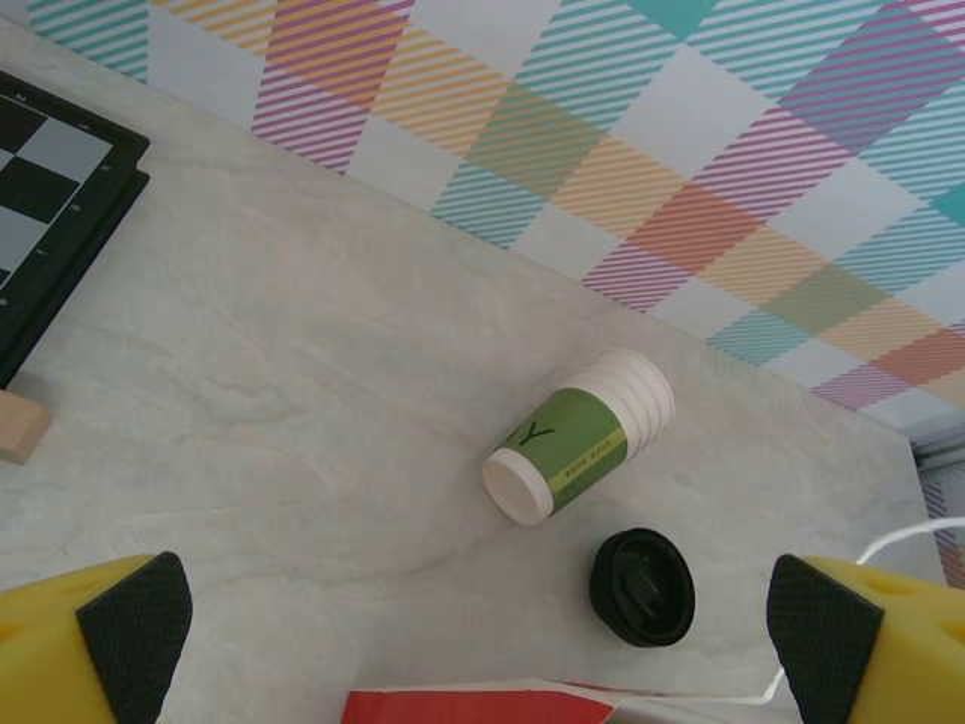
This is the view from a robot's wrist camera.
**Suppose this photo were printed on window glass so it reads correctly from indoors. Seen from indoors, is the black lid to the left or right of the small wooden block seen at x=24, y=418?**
right

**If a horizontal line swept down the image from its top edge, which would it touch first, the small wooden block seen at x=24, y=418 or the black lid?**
the small wooden block

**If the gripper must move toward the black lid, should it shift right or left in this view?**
right

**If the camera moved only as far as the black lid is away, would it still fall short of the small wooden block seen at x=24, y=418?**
no

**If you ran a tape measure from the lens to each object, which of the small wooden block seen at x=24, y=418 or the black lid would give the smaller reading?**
the small wooden block

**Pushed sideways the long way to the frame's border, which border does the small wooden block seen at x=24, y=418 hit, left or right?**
right

